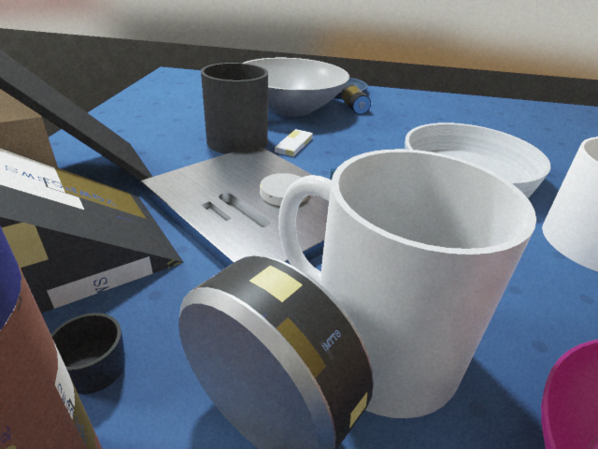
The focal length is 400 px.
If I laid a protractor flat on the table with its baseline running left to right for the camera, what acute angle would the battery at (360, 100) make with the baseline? 76°.
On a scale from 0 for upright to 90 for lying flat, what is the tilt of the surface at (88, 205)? 52°.
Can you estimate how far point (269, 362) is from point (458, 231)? 13 cm.
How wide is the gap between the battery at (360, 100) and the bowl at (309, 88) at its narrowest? 2 cm.
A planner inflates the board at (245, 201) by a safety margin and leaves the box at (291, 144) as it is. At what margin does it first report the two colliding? 2 cm.
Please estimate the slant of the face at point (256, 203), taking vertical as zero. 90°.
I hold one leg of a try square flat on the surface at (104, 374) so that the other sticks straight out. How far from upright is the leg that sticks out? 84°.
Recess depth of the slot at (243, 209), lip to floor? 1 cm.
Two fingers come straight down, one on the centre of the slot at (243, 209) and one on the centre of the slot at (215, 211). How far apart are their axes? 2 cm.
